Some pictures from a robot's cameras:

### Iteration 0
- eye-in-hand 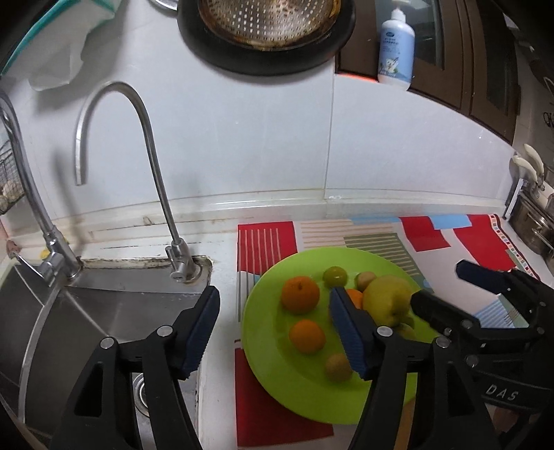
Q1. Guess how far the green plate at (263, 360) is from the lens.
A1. approximately 171 mm

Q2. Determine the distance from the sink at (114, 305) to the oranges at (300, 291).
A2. approximately 280 mm


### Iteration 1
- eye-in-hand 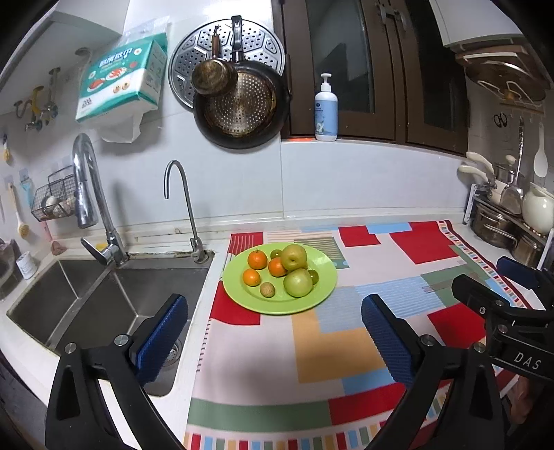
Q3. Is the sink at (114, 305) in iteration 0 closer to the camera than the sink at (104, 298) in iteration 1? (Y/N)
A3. Y

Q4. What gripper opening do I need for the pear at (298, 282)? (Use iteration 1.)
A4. approximately 50 mm

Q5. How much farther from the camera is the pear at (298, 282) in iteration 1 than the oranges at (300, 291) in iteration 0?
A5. 137 mm

